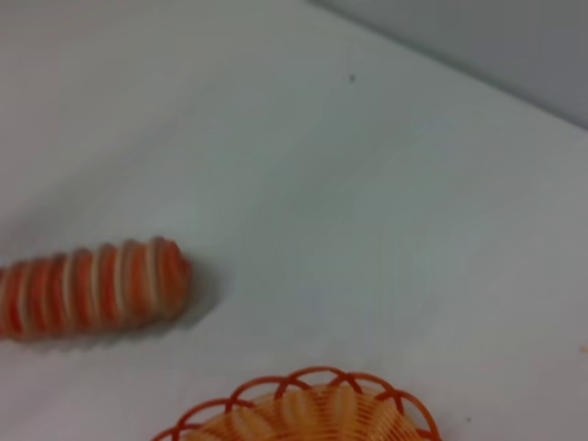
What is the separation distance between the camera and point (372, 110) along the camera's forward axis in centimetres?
49.1

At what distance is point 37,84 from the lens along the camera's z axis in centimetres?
60.2

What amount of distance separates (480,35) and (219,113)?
0.800ft

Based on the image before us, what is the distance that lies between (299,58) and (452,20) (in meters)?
0.144

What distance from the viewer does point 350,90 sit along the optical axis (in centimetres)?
50.8

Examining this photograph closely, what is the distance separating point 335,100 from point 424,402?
10.77 inches

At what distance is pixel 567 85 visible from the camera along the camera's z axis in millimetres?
459

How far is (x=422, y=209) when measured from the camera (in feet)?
1.408

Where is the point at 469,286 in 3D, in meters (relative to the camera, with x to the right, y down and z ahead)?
(0.118, 0.045, 0.391)

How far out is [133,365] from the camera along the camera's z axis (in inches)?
15.93

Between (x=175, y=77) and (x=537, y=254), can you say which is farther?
(x=175, y=77)

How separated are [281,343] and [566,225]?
221 mm

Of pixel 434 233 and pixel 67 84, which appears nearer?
pixel 434 233

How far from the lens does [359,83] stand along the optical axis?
512mm

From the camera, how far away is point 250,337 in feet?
1.302

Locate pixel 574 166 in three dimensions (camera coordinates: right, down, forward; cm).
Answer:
(20.9, -4.2, 42.8)

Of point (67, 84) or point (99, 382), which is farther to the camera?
point (67, 84)

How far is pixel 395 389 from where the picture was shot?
36.3 centimetres

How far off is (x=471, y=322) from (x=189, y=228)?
230 mm

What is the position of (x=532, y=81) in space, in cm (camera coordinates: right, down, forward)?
(19.7, -11.9, 47.7)
